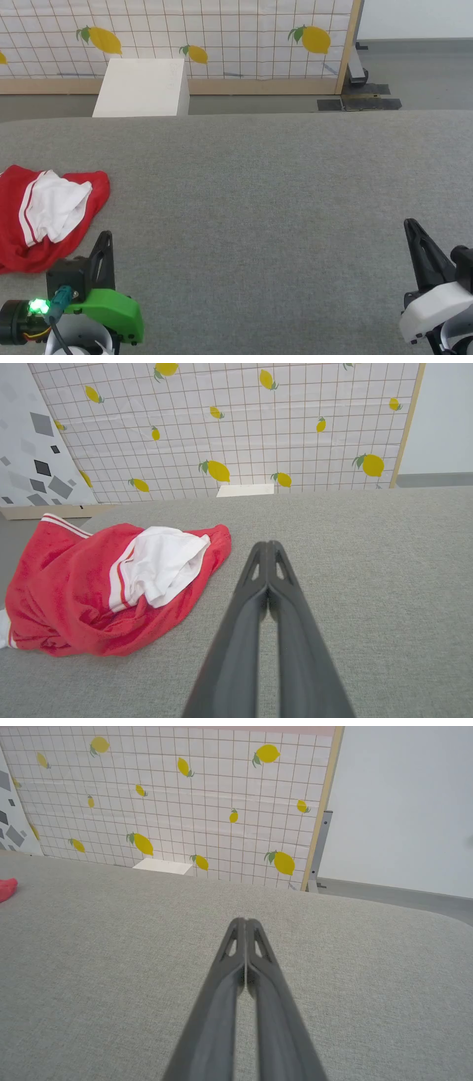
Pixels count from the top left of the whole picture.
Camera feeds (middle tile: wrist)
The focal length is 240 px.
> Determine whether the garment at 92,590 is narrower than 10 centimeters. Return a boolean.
False
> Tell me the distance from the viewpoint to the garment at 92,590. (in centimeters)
Roughly 20.9 centimeters
